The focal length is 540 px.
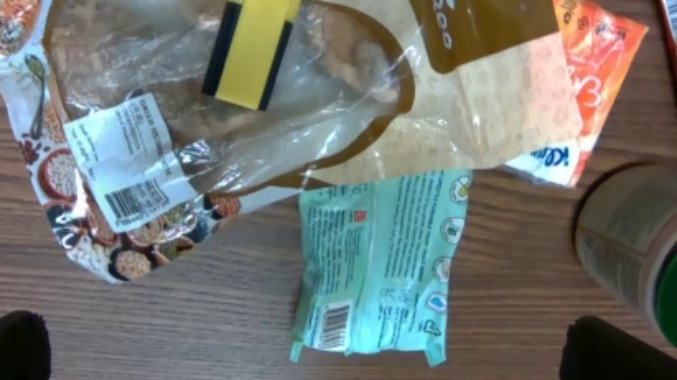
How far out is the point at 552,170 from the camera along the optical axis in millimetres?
235

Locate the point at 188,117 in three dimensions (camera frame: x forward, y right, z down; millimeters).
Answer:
(199, -57, -28)

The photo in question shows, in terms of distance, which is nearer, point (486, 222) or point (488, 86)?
point (488, 86)

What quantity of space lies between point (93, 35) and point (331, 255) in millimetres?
134

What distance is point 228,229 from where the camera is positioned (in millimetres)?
253

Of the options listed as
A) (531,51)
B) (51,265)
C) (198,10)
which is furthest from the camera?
(51,265)

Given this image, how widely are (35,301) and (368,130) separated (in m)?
0.18

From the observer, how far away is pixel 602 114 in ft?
0.75

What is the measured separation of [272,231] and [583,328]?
178 mm

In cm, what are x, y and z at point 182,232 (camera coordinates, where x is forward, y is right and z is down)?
(22.1, -6.5, 1.8)

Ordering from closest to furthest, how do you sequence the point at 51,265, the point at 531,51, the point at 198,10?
the point at 198,10 → the point at 531,51 → the point at 51,265

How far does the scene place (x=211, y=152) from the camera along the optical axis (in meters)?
0.20

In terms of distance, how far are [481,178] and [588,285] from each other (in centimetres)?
8.8

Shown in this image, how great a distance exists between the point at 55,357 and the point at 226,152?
149mm

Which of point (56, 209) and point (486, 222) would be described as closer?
point (56, 209)

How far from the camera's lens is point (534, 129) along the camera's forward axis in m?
0.22

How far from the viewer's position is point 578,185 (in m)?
0.27

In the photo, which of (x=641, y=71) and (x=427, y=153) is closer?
(x=427, y=153)

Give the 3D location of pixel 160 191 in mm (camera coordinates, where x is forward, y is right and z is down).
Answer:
(205, -69, 1)

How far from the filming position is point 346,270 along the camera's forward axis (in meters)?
0.24

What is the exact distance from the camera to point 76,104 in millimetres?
194

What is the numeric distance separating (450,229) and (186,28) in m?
0.14

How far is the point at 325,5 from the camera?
0.641ft
